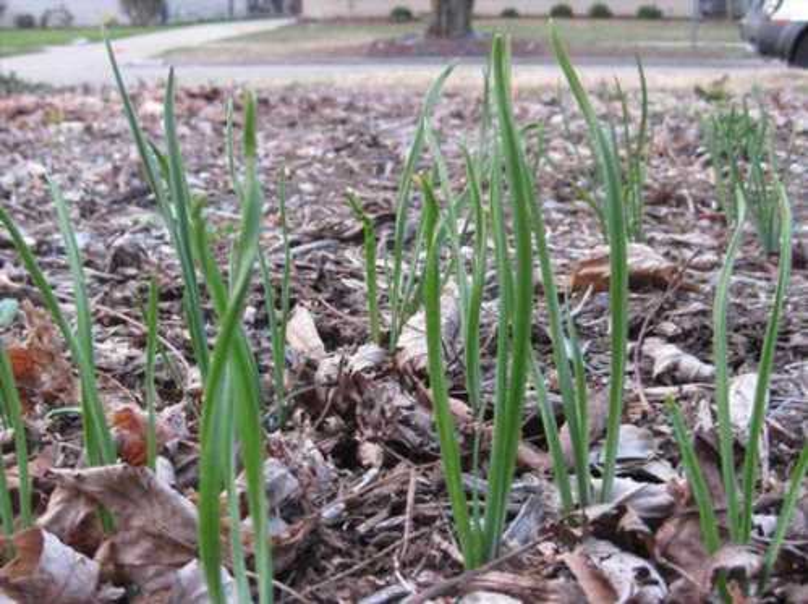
(1) What's the range from the camera to the surface at x=212, y=421 (centimetres)? Digits only.
Solution: 55.1
(2) From the viewpoint of this shot, is the fallen leaf at x=140, y=522 under 130 centimeters away?
Solution: yes
(3) How far does the green shoot at x=518, y=308 lie from the point of view of this shot (centimetres)? Digits only.
Solution: 58.8
(4) Please report the distance between the lens and the surface at x=378, y=457. (Unit: centimetres) Digits only.
Solution: 71.8
(5) At what distance from the camera does the surface at x=217, y=397 appear (centimetres)? Digits only.
Solution: 55.0
(6) From the camera, how far is the surface at x=167, y=506 (centimetres)? Digits only.
Solution: 64.1
(7) how far between the green shoot at x=518, y=308 and the surface at x=212, y=421
(Unit: centimetres) Digits only.
Solution: 11.0
(8) How long would a straight line from the surface at x=378, y=457 to the fallen leaf at x=140, y=522 be (centimetres)? Digits only.
Solution: 11.9
